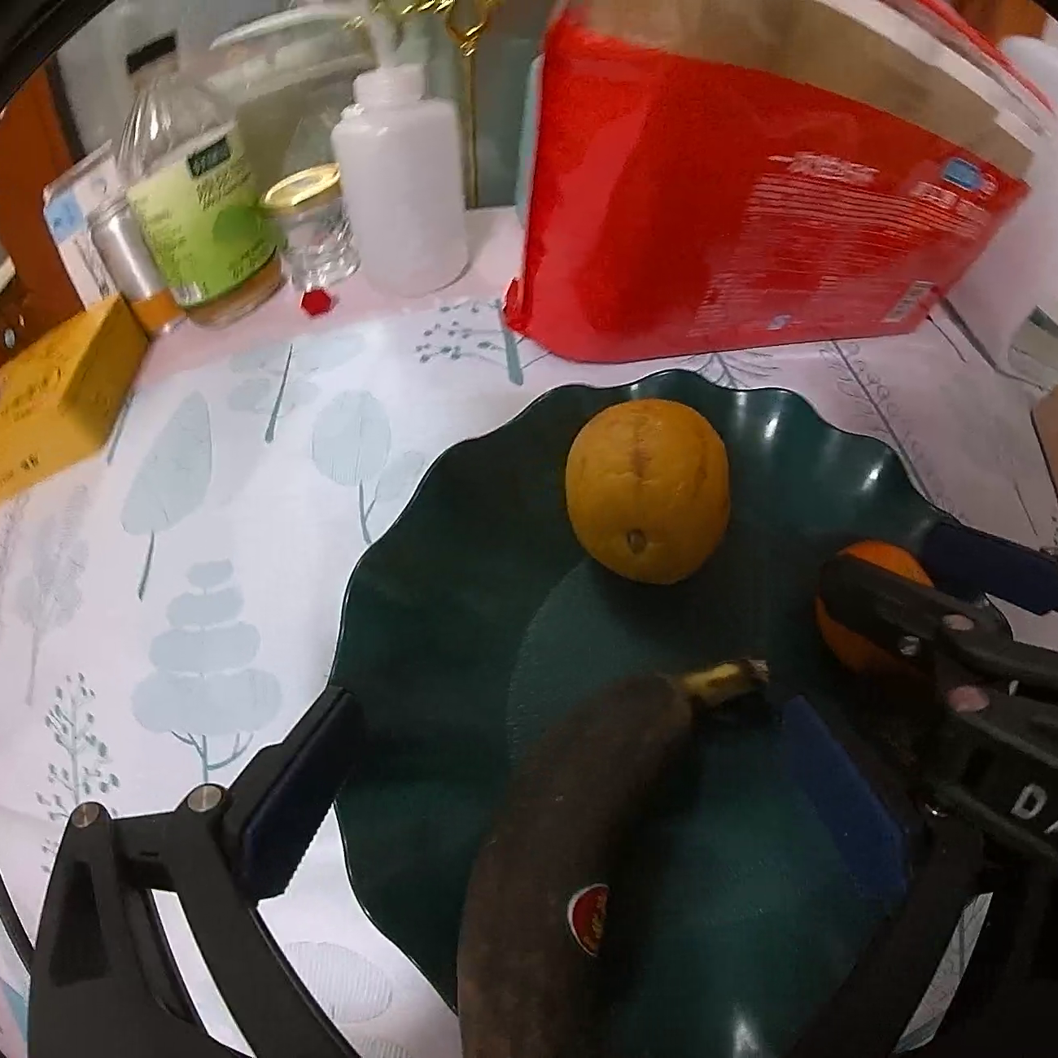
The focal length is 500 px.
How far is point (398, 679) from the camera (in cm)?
13.3
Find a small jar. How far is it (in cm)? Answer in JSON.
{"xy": [314, 216], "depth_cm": 19.9}
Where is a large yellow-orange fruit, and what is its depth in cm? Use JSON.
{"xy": [648, 493], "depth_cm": 13.3}
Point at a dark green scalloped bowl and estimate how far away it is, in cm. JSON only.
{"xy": [424, 619], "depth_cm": 14.3}
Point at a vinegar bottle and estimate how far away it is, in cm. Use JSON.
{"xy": [200, 212], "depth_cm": 15.9}
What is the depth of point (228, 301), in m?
0.215
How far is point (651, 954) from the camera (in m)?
0.110
